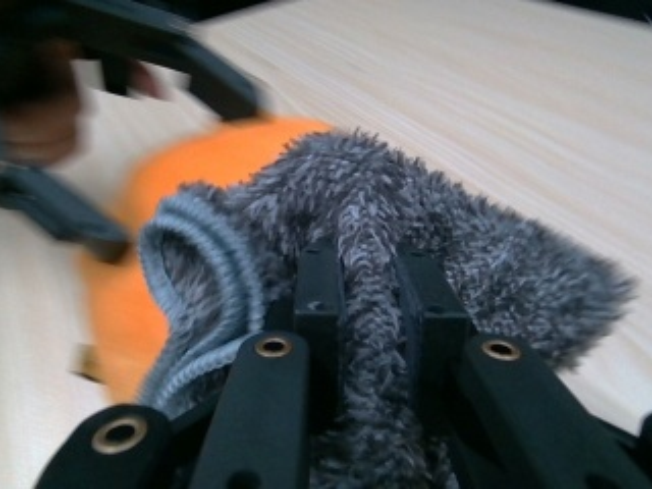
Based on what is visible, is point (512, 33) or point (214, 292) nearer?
point (214, 292)

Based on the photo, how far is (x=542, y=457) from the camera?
0.049m

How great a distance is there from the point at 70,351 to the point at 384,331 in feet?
0.596

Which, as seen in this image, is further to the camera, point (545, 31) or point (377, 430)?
point (545, 31)

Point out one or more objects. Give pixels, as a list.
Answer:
- orange ball (131, 296)

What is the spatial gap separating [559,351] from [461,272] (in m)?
0.026

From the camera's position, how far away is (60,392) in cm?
19.0

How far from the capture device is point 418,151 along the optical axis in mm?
304

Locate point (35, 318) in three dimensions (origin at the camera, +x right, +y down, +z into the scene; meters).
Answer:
(-0.148, 0.038, 0.221)

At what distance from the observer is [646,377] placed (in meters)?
0.179

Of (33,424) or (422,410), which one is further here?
(33,424)

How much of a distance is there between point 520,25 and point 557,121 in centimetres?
19.9

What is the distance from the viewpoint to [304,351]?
0.068m

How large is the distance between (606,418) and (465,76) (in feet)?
0.985

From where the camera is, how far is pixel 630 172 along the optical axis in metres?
0.273

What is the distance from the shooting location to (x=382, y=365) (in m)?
0.082

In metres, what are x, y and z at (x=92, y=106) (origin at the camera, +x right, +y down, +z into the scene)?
(-0.210, -0.124, 0.392)

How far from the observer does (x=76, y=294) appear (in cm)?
23.0
